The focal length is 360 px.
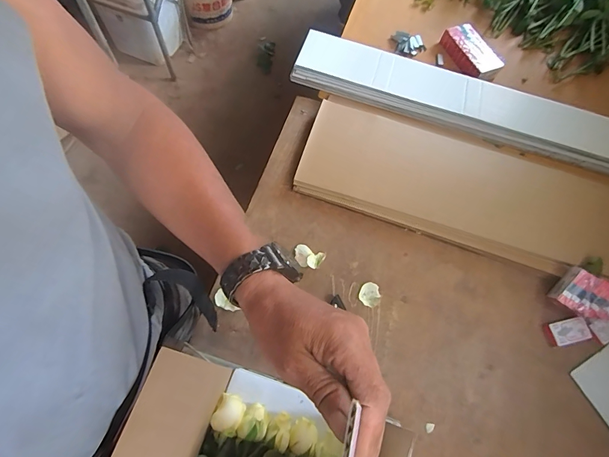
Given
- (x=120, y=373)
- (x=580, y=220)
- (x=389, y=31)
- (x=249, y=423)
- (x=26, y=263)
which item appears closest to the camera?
(x=26, y=263)

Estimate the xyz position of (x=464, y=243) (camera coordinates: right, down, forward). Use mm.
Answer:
(297, 27, 652)

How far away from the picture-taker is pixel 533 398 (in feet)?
1.853

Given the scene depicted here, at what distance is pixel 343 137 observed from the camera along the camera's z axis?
71.9 cm

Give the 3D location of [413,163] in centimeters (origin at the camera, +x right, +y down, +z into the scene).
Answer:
(21.9, -13.1, 71.0)

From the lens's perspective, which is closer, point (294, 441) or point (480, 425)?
point (294, 441)

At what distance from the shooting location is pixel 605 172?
740mm

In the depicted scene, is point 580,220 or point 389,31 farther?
point 389,31

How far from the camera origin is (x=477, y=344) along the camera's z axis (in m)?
0.596

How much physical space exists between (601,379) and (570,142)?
0.467m

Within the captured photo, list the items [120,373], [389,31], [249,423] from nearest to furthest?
[120,373] < [249,423] < [389,31]

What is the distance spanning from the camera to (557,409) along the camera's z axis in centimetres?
56.0

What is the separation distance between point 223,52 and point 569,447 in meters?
1.917

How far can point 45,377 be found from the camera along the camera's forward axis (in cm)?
24.0

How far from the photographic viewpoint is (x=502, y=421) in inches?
21.60

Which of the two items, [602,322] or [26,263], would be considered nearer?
[26,263]

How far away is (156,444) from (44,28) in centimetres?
34.4

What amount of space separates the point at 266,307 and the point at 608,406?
63.7 cm

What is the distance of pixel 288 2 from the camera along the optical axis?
6.467 ft

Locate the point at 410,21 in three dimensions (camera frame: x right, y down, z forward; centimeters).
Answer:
(27.9, -54.5, 92.9)

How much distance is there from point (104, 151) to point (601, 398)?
790 millimetres

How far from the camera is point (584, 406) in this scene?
0.562 metres

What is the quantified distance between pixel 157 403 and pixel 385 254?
17.44 inches
